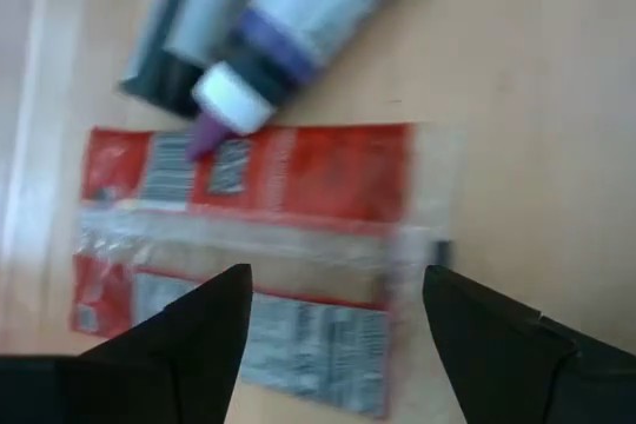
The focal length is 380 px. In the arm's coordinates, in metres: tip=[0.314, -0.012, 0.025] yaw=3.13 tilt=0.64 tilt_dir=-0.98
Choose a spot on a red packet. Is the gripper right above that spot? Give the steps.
Red packet: at (251, 236)
Going straight down, the gripper lands at: (368, 281)
Gap right in the picture ≈ -0.051 m
Gap up in the picture ≈ 0.019 m
Picture right, in the arm's axes = (cos(yaw), sin(yaw)) = (cos(3.13), sin(3.13)) = (-1.000, 0.012)
Picture up, in the arm's axes = (-sin(yaw), cos(yaw)) = (-0.012, -1.000)
Move = gap right × picture right + gap up × picture up = -0.051 × (-1.000, 0.012) + 0.019 × (-0.012, -1.000) = (0.051, -0.020) m
Target = tip + move = (0.314, -0.012) + (0.051, -0.020) = (0.365, -0.032) m
Length of the move = √(0.051² + (-0.020)²) = 0.055 m
Lined up (within 0.02 m)? 0.055 ≥ 0.02, so no
